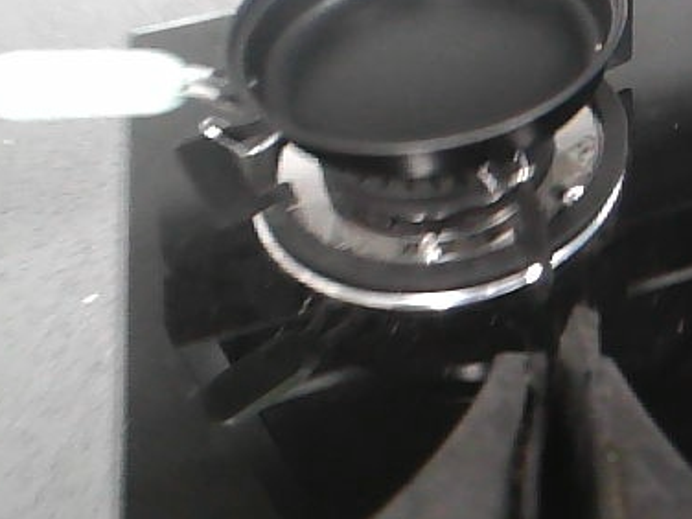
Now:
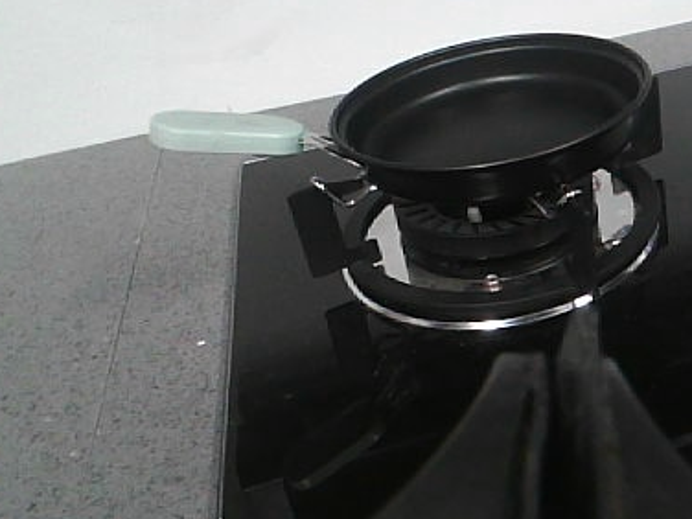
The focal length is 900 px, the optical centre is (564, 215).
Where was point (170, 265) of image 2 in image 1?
[50, 181]
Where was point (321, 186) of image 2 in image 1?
[217, 134]
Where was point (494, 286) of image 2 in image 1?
[431, 251]
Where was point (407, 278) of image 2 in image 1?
[330, 231]
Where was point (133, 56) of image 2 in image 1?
out of view
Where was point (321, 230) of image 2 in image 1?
[221, 180]
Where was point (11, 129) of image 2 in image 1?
out of view
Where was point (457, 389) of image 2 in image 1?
[388, 389]
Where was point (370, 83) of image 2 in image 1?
out of view
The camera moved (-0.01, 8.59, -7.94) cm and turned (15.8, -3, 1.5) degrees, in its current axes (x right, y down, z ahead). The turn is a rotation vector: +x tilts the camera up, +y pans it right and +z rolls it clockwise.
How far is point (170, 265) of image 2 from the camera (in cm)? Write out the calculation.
In image 1: (50, 181)
Lens distortion: small
With the camera's turn undone = (50, 181) rotated by (-15.8, 3, -1.5) degrees = (99, 444)
Disparity in y = 444 - 265 = 179 px
Pixels from centre = 444 - 215 = 229 px
Depth = (focal length * move down - pixels from centre * move ahead) / disparity = (900 * 8.59 - 229 * (-7.94)) / 179 = (7731 - (-1818.26)) / 179 = 9549.26 / 179 = 53.3 cm
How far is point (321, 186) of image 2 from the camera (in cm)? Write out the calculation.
In image 1: (217, 134)
Lens distortion: small
With the camera's turn undone = (217, 134) rotated by (-15.8, 3, -1.5) degrees = (267, 392)
Disparity in y = 392 - 186 = 206 px
Pixels from centre = 392 - 215 = 177 px
Depth = (focal length * move down - pixels from centre * move ahead) / disparity = (900 * 8.59 - 177 * (-7.94)) / 206 = (7731 - (-1405.38)) / 206 = 9136.38 / 206 = 44.4 cm
